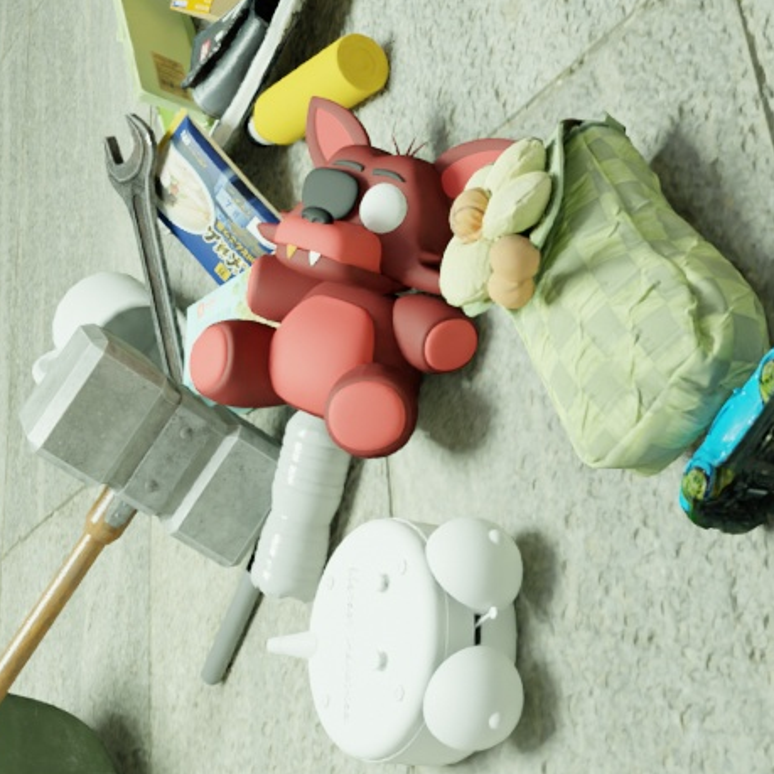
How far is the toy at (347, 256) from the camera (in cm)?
90.8
